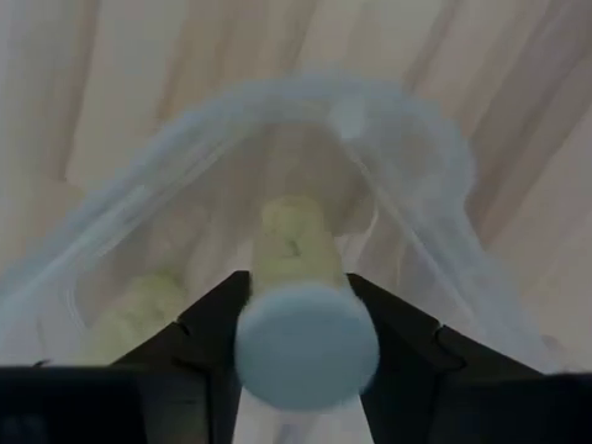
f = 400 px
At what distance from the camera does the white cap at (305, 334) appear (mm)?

71 mm

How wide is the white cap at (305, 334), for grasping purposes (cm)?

2.5 cm

